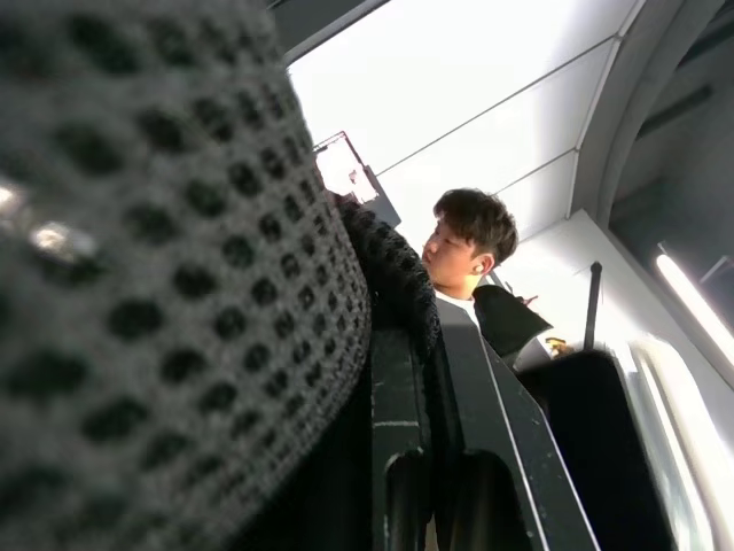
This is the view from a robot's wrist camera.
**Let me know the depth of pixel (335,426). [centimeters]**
Roughly 6.3 cm.

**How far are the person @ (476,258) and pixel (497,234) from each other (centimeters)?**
Roughly 6.6 cm.

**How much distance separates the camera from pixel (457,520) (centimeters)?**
Roughly 6.2 cm.

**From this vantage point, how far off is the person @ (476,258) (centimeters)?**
Roughly 95.3 cm.

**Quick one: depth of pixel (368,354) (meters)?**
Roughly 0.068 m.

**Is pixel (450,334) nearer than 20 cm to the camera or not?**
Yes.

